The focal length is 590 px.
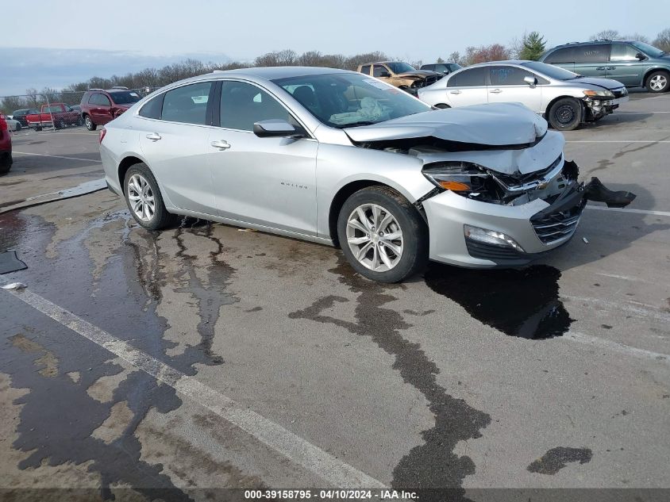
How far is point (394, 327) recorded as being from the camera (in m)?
4.04

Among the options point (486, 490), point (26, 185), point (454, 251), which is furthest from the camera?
point (26, 185)

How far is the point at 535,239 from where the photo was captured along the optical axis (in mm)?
4237

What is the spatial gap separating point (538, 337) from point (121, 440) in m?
2.50

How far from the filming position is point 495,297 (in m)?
4.33

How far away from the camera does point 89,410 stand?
3.31 meters

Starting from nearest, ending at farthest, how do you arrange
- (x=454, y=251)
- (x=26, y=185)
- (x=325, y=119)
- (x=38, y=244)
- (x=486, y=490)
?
(x=486, y=490) < (x=454, y=251) < (x=325, y=119) < (x=38, y=244) < (x=26, y=185)

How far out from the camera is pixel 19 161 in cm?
1558

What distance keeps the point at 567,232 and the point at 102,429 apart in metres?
3.53

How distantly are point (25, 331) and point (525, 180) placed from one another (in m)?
3.87

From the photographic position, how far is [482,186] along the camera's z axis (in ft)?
13.8

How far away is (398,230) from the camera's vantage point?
14.7 feet

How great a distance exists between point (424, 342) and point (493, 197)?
3.90ft

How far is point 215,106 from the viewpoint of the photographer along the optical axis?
5759 millimetres

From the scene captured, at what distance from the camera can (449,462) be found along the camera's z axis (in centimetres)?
268

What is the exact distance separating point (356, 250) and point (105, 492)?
266 cm

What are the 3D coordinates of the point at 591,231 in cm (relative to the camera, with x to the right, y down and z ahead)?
(244, -19, 565)

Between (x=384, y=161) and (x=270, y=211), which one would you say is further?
(x=270, y=211)

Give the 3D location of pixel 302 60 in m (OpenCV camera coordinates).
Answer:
(-2.54, -14.72, 45.88)

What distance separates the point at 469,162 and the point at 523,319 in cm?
116

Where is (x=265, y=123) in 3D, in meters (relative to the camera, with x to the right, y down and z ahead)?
(-0.57, -1.05, 4.86)

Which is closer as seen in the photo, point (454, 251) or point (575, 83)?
point (454, 251)
